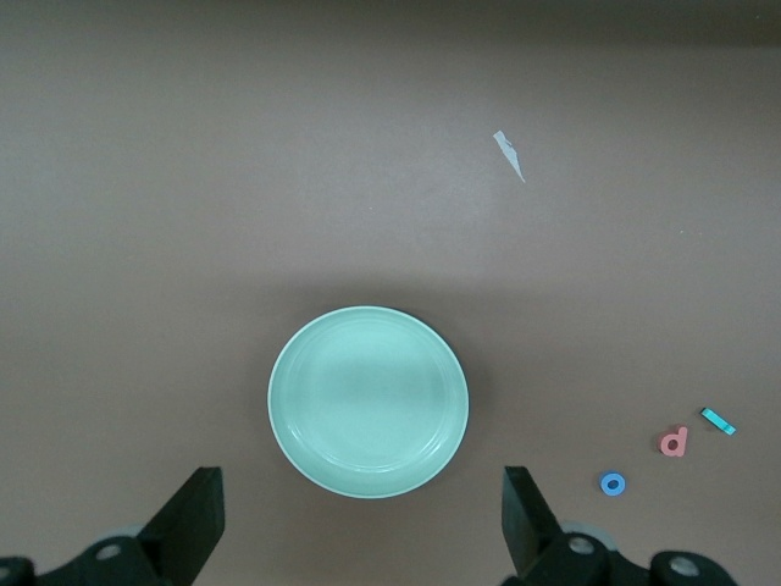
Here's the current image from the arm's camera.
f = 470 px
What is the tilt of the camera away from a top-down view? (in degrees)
About 8 deg.
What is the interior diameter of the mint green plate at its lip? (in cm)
About 18.7 cm.
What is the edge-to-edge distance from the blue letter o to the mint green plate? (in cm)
About 15.5 cm.
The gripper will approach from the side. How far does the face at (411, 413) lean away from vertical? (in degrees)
About 88 deg.
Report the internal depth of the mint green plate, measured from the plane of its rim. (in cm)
About 2.2 cm.
